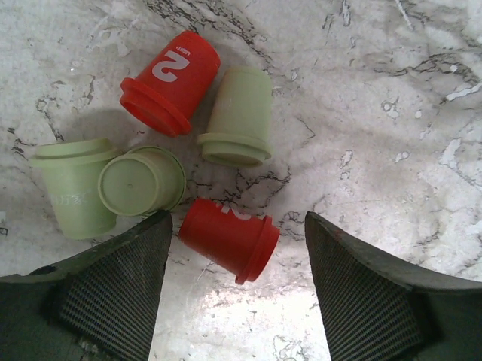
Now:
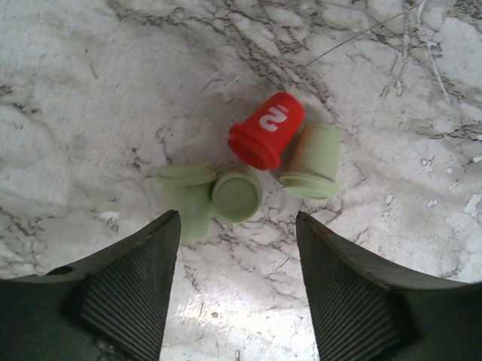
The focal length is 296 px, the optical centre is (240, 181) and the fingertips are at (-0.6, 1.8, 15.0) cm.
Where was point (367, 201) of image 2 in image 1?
[320, 163]
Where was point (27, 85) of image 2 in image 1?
out of view
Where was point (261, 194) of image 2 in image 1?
[170, 172]
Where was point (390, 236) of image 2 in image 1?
[353, 202]
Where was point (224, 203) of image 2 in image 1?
[114, 193]
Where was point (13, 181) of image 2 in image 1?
out of view
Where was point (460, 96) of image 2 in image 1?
[424, 18]
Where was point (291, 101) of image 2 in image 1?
[195, 41]
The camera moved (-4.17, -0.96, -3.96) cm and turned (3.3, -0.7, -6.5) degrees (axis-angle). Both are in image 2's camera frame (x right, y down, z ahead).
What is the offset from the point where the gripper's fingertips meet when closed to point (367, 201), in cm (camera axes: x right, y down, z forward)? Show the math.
Match in image 1: (320, 163)
Lens distortion: small
With the camera's turn undone = (320, 163) rotated by (-3.3, 0.7, 6.5) degrees = (324, 189)
Parallax in x = 324 - 367 = -43 px
Pixels from centre = 324 - 240 = 84 px
Depth = (focal length * move right - pixels from centre * move ahead) / parallax = (296 * (-4.17) - 84 * (-3.96)) / (-43) = (-1234.32 - (-332.64)) / (-43) = -901.68 / (-43) = 21.0 cm
Right of the camera = (x - centre x) * depth / focal length = (367 - 240) * 21.0 / 296 = 9.0 cm
Down from the camera = (y - centre y) * depth / focal length = (201 - 181) * 21.0 / 296 = 1.4 cm
Offset = (right, down, depth) - fingertips = (9.0, 1.4, 21.0) - (-0.6, 1.8, 15.0) = (9.6, -0.4, 6.0) cm
Is that point where the fingertips would close? no
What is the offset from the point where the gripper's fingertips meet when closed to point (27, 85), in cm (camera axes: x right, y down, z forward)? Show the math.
Match in image 1: out of view, so can't triangulate
Depth: about 18.0 cm
Right of the camera: about -13.2 cm
Down from the camera: about -5.9 cm
Offset = (right, down, depth) - fingertips = (-13.2, -5.9, 18.0) - (-0.6, 1.8, 15.0) = (-12.6, -7.7, 3.0) cm
Is that point where the fingertips would close? no
